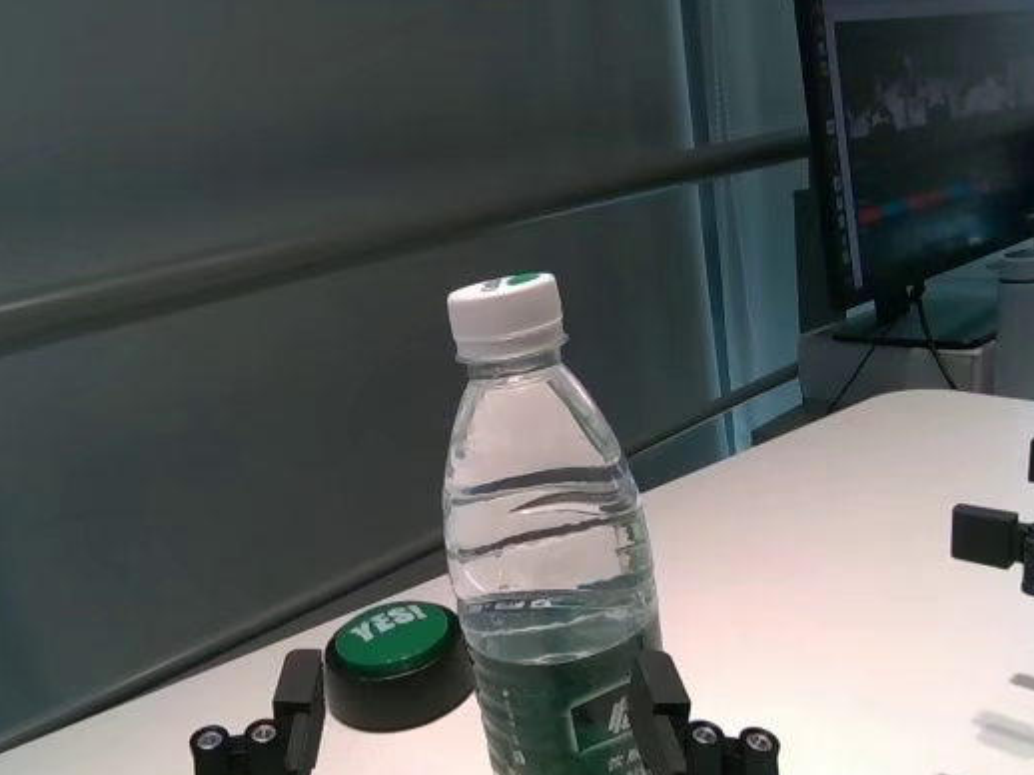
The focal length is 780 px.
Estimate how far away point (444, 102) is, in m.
1.068
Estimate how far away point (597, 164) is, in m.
1.242
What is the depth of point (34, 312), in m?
0.628
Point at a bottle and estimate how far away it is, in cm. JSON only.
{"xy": [543, 512], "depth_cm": 22.5}
